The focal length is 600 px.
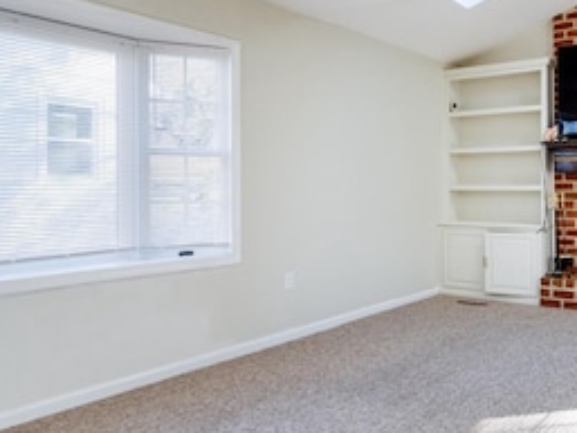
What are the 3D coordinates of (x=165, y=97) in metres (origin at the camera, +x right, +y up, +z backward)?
(-0.70, 0.73, -3.88)

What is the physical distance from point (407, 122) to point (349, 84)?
849 mm

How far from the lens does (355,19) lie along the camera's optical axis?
4.51m

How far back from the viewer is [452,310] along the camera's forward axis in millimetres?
4988

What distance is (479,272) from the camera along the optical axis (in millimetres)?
5456

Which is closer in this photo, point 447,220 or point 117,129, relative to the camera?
point 117,129

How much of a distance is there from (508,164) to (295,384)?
10.8 ft

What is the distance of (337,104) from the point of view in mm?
4669

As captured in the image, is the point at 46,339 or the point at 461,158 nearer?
the point at 46,339

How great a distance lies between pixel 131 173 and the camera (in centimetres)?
381

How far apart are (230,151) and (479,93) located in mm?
2938

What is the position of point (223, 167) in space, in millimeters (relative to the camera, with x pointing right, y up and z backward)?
(-375, 325, -4035)

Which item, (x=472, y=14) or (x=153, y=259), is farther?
(x=472, y=14)

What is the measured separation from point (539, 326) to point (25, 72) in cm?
366

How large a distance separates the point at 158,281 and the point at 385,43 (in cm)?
277

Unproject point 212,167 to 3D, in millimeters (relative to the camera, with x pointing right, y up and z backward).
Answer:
(-441, 323, -4021)

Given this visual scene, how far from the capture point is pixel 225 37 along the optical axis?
3892mm

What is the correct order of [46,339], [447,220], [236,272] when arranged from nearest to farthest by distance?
1. [46,339]
2. [236,272]
3. [447,220]

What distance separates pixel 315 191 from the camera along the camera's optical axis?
14.9ft

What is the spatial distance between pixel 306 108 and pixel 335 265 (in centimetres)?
122

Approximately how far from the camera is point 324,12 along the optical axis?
428cm

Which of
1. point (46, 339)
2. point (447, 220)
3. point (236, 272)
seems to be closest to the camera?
point (46, 339)

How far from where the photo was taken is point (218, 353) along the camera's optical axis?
398 centimetres
